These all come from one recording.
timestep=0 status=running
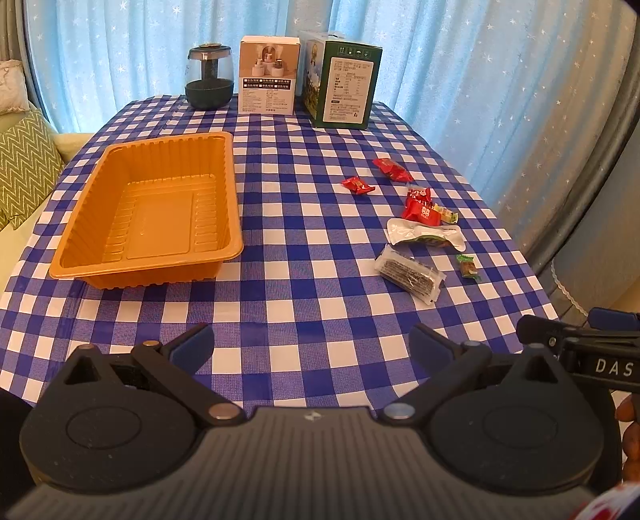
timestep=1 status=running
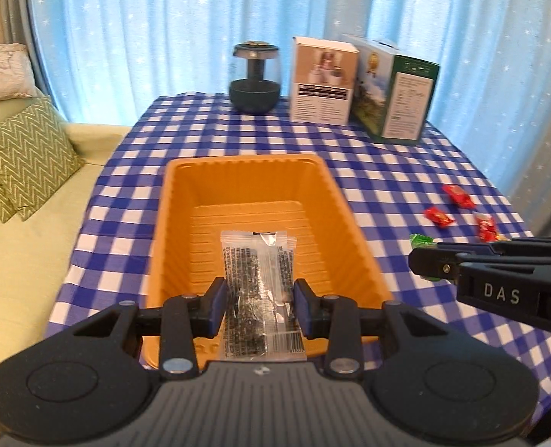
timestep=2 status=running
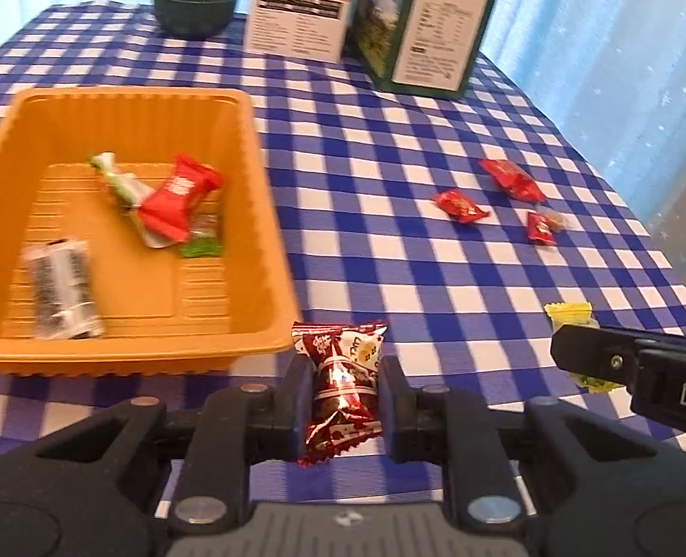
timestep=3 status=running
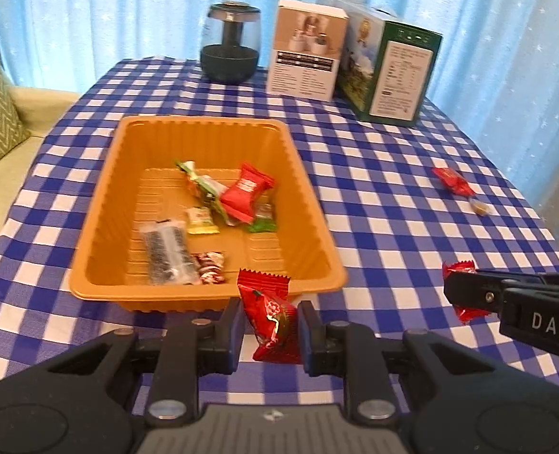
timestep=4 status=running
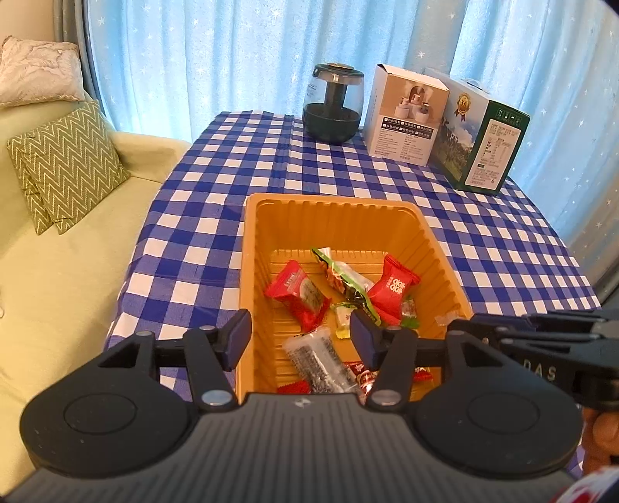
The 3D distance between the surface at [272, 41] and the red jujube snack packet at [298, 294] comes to 80 cm.
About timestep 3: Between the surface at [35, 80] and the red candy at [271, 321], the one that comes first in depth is the red candy at [271, 321].
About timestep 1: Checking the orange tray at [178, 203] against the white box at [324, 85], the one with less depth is the orange tray.
